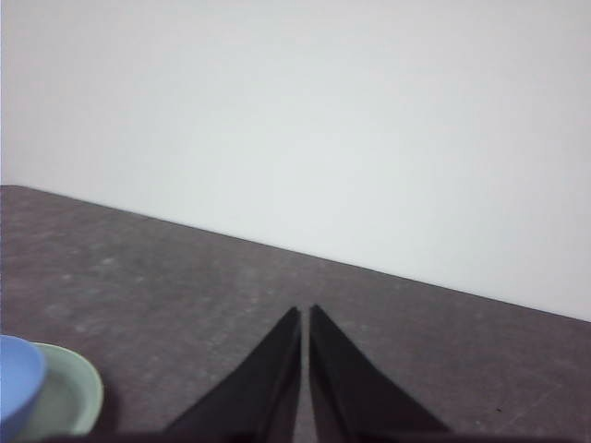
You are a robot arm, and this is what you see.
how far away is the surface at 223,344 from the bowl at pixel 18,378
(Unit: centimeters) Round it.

22 centimeters

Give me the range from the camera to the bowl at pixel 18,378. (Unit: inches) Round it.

16 inches

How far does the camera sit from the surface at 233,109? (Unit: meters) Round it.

0.75 meters

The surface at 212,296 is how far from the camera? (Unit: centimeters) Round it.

63 centimeters

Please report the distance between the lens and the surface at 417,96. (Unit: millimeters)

663 millimeters

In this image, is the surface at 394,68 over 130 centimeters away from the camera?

No

